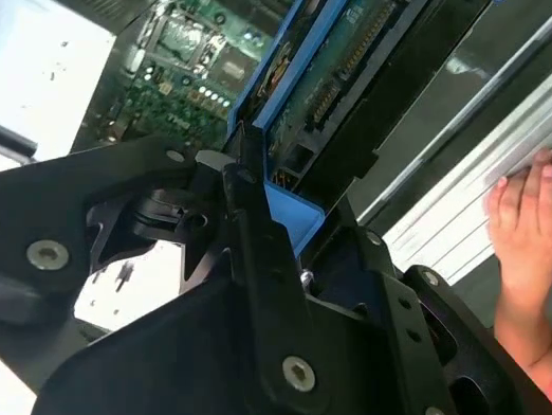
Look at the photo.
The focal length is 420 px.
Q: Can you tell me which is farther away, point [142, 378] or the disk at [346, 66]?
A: the disk at [346, 66]
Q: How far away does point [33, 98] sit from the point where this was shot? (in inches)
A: around 11.9 inches
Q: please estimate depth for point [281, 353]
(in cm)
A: around 6.9 centimeters
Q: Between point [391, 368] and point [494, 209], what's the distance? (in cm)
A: around 53.9 centimeters
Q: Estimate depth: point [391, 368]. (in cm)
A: around 8.2 centimeters
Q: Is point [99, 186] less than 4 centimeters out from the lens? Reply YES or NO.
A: NO
